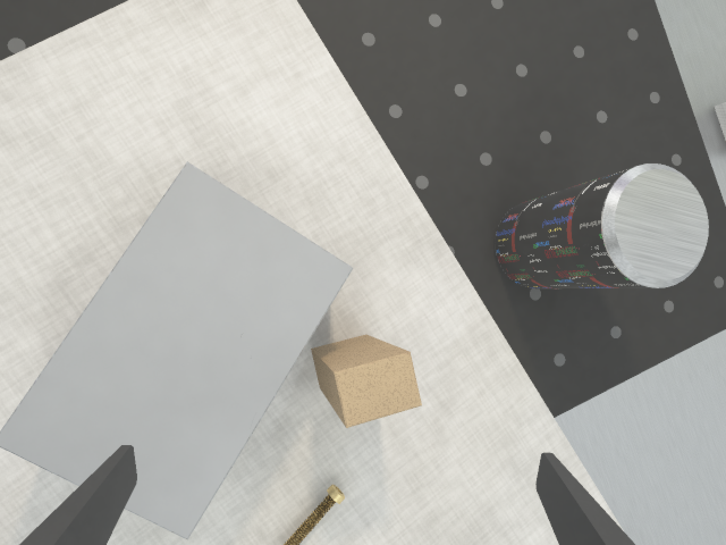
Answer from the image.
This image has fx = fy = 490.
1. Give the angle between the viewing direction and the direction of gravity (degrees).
13°.
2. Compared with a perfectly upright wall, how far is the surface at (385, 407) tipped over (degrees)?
90°.
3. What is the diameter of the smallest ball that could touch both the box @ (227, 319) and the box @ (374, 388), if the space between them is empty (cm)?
1.6 centimeters.
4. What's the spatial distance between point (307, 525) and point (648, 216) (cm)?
27.5 centimeters.
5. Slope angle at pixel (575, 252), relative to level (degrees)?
90°.
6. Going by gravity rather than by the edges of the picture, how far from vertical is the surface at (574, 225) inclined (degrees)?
0°.
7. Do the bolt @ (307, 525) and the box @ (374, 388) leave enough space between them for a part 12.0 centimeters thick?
No.
